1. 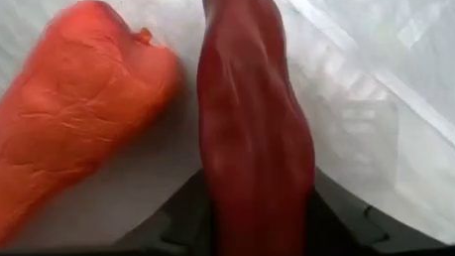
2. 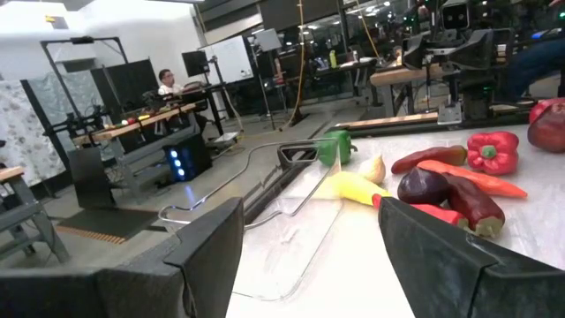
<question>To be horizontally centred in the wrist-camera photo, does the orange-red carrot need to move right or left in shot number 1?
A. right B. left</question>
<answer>A</answer>
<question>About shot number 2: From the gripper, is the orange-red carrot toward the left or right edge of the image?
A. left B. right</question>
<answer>B</answer>
